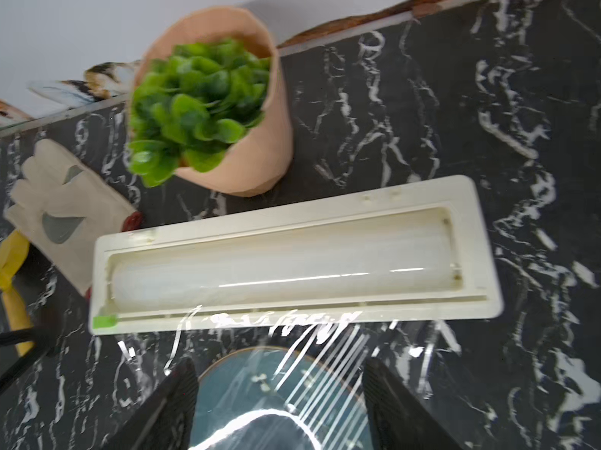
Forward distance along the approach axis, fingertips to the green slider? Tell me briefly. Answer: Close to 5 inches.
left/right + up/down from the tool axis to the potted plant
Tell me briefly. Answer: Correction is 2 inches left and 3 inches up.
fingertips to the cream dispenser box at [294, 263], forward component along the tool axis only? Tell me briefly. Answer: Something like 5 inches.
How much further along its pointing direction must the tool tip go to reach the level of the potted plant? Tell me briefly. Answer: 5 inches.
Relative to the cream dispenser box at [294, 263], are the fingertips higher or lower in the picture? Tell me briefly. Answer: In the picture, the fingertips appear lower than the cream dispenser box at [294, 263].
